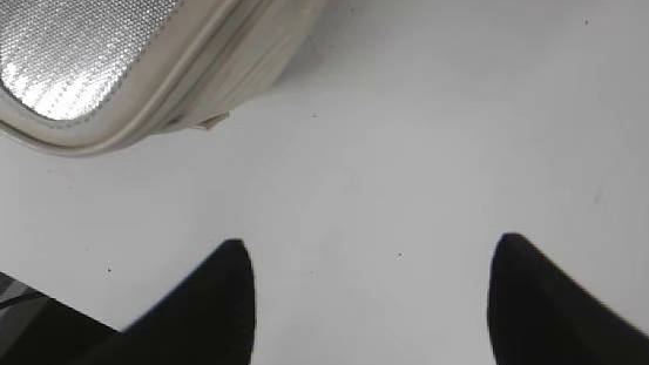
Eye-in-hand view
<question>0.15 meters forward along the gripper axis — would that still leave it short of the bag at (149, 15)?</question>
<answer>no</answer>
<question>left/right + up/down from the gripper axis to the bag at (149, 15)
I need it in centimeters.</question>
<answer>left by 6.9 centimeters; up by 4.0 centimeters</answer>
